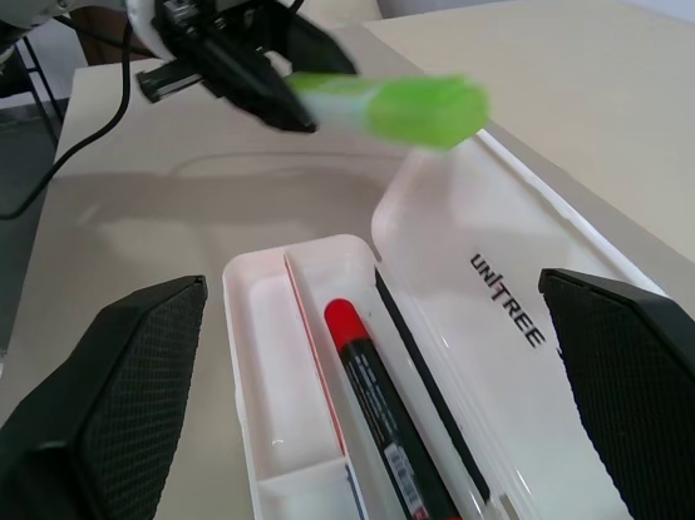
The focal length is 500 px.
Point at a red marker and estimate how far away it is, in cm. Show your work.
Location: (387, 424)
Edges: (372, 435), (409, 417)
Size in pixels = sqrt((409 - 372)**2 + (435 - 417)**2) = 41 px
Actual size ~ 1.7 cm
Depth = focal length * actual size / size in pixels = 500 * 1.7 / 41 = 20.7 cm
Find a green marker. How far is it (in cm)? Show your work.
Location: (399, 107)
Edges: (386, 139), (387, 79)
Size in pixels = sqrt((387 - 386)**2 + (139 - 79)**2) = 60 px
Actual size ~ 2.1 cm
Depth = focal length * actual size / size in pixels = 500 * 2.1 / 60 = 17.5 cm
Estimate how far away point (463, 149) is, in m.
0.235
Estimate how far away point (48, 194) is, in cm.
38.5
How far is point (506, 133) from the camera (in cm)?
42.1
